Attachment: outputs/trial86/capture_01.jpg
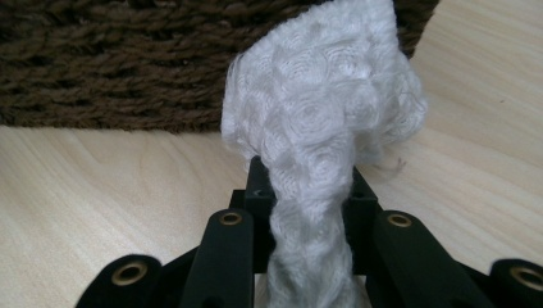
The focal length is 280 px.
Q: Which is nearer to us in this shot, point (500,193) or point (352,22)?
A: point (352,22)
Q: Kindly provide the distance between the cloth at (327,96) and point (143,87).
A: 0.079 m
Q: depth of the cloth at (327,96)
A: 0.066 m
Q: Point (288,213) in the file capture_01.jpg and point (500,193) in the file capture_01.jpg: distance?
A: 0.112 m
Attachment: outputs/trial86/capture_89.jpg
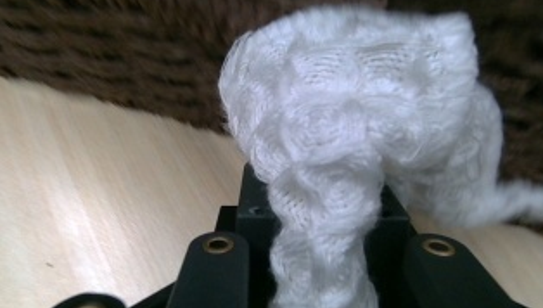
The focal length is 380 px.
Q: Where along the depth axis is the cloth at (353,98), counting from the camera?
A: 0.067 m
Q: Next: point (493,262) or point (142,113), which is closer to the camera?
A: point (493,262)
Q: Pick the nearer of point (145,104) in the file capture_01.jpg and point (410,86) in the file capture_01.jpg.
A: point (410,86) in the file capture_01.jpg
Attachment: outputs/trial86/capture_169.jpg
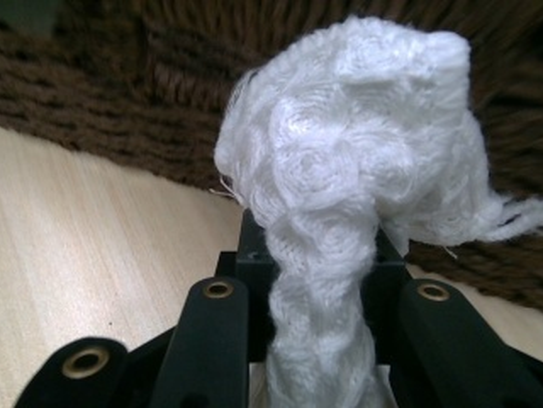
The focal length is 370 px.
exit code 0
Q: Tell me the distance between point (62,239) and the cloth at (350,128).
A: 0.141 m
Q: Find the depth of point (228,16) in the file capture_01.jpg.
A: 0.081 m
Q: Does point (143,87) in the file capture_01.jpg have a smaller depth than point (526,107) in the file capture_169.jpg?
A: no
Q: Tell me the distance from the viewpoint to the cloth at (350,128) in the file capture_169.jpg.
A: 0.064 m
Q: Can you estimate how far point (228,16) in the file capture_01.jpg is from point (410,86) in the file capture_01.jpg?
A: 0.054 m
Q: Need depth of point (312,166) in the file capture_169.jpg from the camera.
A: 0.065 m
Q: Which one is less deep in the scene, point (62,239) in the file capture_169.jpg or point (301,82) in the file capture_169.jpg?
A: point (301,82) in the file capture_169.jpg
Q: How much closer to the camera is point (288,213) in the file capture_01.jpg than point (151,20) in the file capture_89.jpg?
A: 0.026 m
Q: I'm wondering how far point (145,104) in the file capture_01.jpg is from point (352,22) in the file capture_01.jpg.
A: 0.092 m
